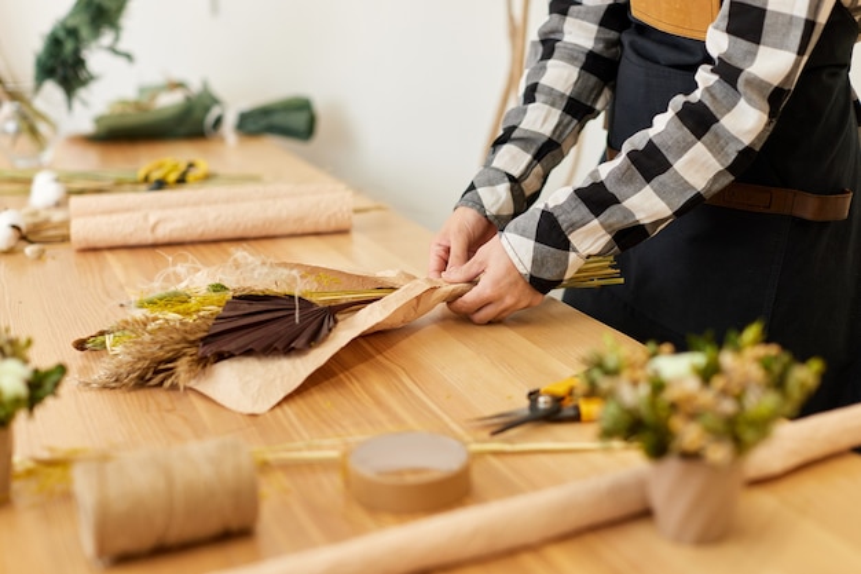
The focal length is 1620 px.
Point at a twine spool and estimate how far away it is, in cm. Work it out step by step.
Location: (165, 497)
Opposite edges: (79, 514), (256, 479)
Size in the image = √((256 − 79)² + (514 − 479)²) = 180 px
Real size ≈ 15.2 cm
Distance = focal length × real size ÷ size in the image = 1620 × 15.2 ÷ 180 = 136.8 cm
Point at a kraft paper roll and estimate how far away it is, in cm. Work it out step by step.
Location: (206, 214)
Opposite edges: (72, 222), (350, 205)
Size in the image = √((350 − 72)² + (222 − 205)²) = 279 px
Real size ≈ 39.1 cm
Distance = focal length × real size ÷ size in the image = 1620 × 39.1 ÷ 279 = 227.0 cm
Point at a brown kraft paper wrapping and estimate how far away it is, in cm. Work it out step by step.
Location: (296, 366)
Opposite edges: (213, 399), (466, 284)
Size in the image = √((466 − 213)² + (399 − 284)²) = 278 px
Real size ≈ 29.1 cm
Distance = focal length × real size ÷ size in the image = 1620 × 29.1 ÷ 278 = 169.6 cm
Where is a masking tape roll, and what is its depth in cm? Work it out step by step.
Location: (409, 471)
Opposite edges: (345, 474), (468, 470)
Size in the image = √((468 − 345)² + (474 − 470)²) = 123 px
Real size ≈ 11.1 cm
Distance = focal length × real size ÷ size in the image = 1620 × 11.1 ÷ 123 = 146.2 cm
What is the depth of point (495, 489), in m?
1.48
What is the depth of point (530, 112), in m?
2.11
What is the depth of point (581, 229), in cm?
185.2
